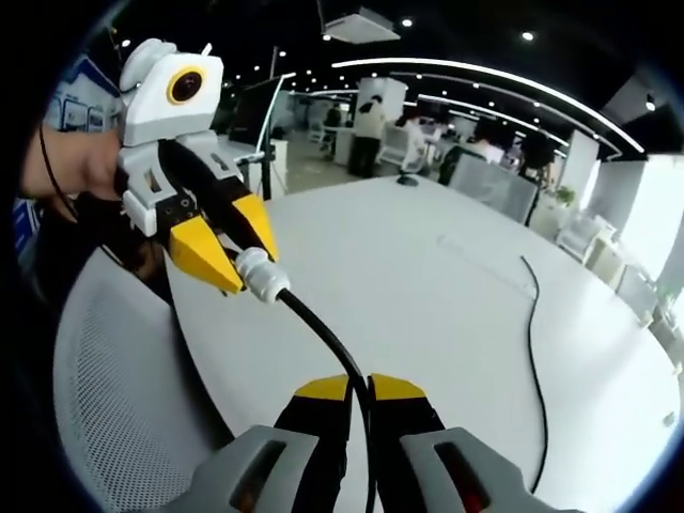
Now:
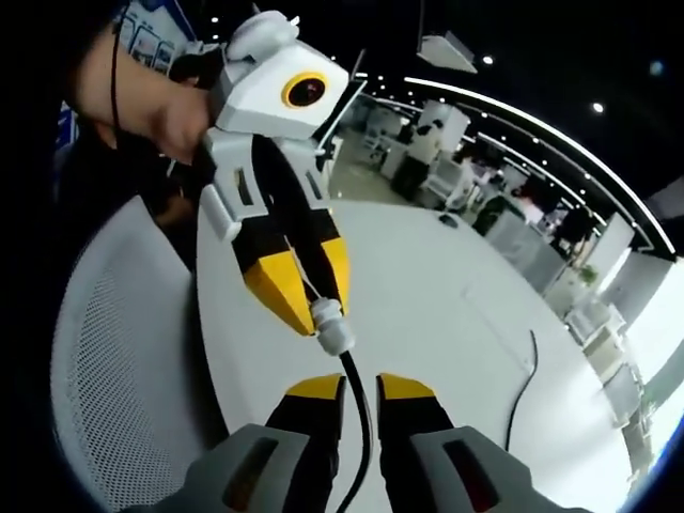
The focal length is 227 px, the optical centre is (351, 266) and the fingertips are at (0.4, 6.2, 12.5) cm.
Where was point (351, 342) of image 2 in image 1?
[283, 281]
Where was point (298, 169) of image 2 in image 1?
[203, 154]
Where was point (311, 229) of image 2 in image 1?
[223, 196]
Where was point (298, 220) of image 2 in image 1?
[212, 196]
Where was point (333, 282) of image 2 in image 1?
[253, 233]
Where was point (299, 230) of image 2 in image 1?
[215, 204]
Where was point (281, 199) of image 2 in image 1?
[192, 183]
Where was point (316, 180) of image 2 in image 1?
[222, 157]
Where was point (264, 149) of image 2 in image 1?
[169, 148]
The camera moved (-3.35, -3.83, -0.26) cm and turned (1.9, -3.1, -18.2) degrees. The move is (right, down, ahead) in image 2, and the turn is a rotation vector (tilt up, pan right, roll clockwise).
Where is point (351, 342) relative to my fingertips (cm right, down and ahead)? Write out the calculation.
Same point in image 1: (283, 281)
Lens distortion: small
Corrected for the turn = (283, 281) rotated by (-1.9, 3.1, 18.2) degrees = (293, 268)
Parallax in y = 268 - 342 = -74 px
Pixels from centre = 268 - 266 = 2 px
Depth = (focal length * move down - pixels from centre * move ahead) / parallax = (227 * (-3.83) - 2 * (-0.26)) / (-74) = (-869.41 - (-0.52)) / (-74) = -868.89 / (-74) = 11.7 cm
Right of the camera ~ 0.0 cm
Down from the camera ~ 4.1 cm
From the fingertips = (right, down, depth) - fingertips = (0.0, 4.1, 11.7) - (0.4, 6.2, 12.5) = (-0.4, -2.1, -0.8) cm
Would closing now pinch that exact spot? no
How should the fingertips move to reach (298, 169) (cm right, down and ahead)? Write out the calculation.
Same point in image 1: (203, 154)
Lens distortion: too large to triangulate
Estimated depth ~ 14.2 cm
Right of the camera ~ -3.6 cm
Down from the camera ~ -6.6 cm
From the fingertips = (right, down, depth) - fingertips = (-3.6, -6.6, 14.2) - (0.4, 6.2, 12.5) = (-4.0, -12.8, 1.7) cm
Would closing now pinch that exact spot? no
